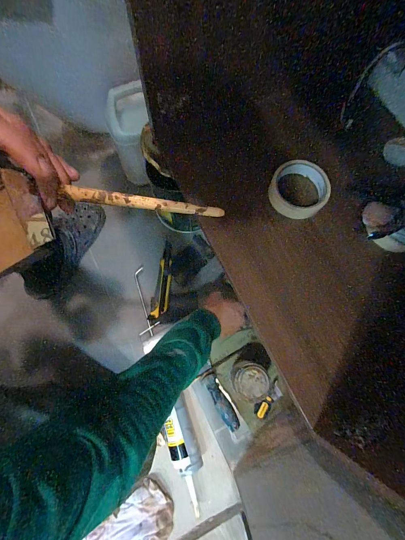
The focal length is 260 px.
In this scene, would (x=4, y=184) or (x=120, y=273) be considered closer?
(x=4, y=184)

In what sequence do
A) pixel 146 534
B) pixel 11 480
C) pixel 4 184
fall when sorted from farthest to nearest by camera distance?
pixel 146 534 > pixel 11 480 > pixel 4 184

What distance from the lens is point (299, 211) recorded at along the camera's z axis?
43.2 centimetres

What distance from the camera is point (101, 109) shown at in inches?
22.17

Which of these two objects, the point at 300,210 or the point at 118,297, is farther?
the point at 118,297

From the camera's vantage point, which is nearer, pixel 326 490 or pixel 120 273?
pixel 326 490

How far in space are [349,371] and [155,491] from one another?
0.444 metres

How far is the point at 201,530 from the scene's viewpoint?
0.515m

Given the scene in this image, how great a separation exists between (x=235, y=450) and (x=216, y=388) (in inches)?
5.33

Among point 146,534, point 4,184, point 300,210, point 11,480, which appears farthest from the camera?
point 146,534

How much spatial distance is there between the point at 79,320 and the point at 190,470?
0.391 meters

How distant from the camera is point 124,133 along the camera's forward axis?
1.789 ft

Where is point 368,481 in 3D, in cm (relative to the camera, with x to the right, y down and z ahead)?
(28.3, 35.9, 45.0)

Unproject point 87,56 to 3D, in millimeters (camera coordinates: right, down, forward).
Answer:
(-196, -364, 450)

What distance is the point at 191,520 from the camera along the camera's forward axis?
525 mm

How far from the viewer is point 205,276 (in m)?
0.657

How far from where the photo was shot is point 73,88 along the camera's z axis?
52.1cm

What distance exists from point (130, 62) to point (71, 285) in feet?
1.538

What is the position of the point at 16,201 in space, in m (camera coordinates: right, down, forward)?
(-0.125, -0.046, 0.177)

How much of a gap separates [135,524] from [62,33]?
34.31 inches

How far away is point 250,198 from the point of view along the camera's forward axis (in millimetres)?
612

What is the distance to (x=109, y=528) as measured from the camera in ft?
1.661

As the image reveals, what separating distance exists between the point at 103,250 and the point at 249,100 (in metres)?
0.452
